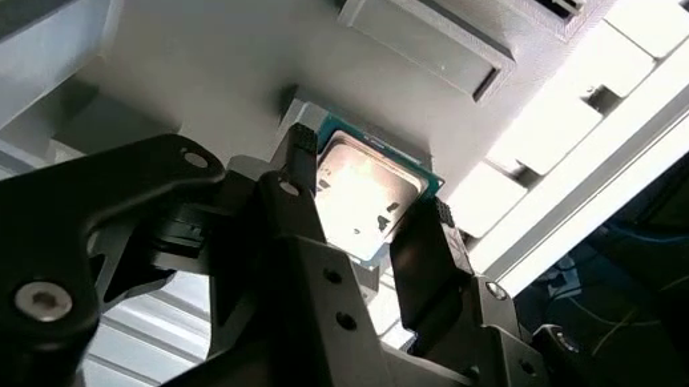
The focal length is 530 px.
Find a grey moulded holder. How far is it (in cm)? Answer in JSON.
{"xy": [432, 37], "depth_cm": 16.9}
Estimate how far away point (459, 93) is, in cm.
18.7
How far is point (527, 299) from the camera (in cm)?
134.9
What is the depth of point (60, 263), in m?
0.072
